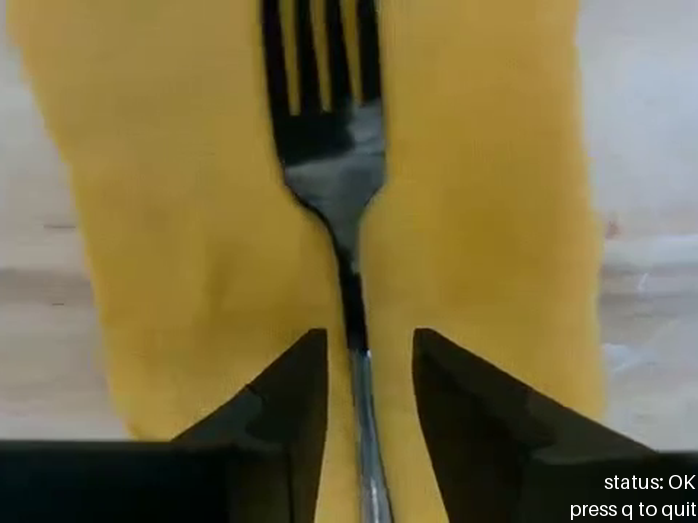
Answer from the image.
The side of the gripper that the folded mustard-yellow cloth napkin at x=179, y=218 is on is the left.
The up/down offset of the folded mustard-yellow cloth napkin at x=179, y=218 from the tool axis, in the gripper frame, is 1.0in up.
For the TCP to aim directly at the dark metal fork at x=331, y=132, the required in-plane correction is 0.2in left and 1.8in up.
